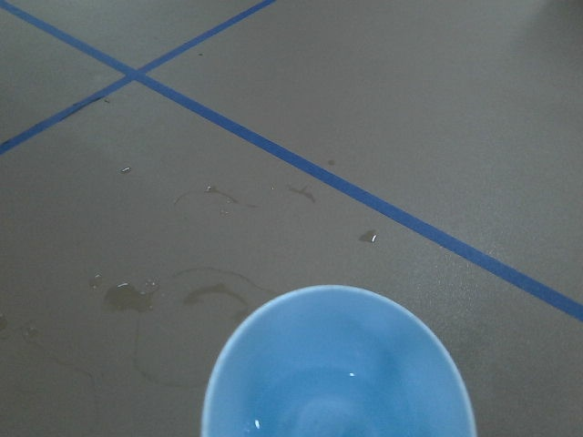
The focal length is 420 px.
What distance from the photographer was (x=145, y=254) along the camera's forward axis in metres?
0.243

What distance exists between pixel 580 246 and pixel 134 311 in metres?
0.258

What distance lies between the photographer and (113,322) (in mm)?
217

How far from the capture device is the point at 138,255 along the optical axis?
243 millimetres

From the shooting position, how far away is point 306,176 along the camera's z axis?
0.284 m

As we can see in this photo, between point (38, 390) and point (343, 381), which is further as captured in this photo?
point (38, 390)

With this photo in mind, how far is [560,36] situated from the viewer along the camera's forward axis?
1.322ft

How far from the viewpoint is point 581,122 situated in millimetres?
323

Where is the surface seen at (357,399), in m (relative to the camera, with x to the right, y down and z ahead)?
(0.026, 0.073, 0.169)

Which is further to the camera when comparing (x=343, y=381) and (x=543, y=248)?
(x=543, y=248)

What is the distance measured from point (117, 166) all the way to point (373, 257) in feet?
0.595

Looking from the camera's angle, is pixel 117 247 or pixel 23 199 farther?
pixel 23 199

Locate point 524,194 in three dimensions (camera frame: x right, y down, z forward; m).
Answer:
(0.152, -0.015, 0.275)

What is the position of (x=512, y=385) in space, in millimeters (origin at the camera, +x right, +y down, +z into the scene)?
(105, 80, 199)

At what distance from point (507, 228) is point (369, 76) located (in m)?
0.175

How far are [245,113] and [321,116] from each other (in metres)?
0.058

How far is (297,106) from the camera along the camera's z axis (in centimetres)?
33.1

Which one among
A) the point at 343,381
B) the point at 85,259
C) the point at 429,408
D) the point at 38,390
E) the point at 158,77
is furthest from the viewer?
the point at 158,77

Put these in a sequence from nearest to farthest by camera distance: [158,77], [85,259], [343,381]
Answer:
[343,381] < [85,259] < [158,77]

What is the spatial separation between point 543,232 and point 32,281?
298mm

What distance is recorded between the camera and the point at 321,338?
0.149 m

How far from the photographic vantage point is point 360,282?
233 mm

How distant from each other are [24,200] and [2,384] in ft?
0.390
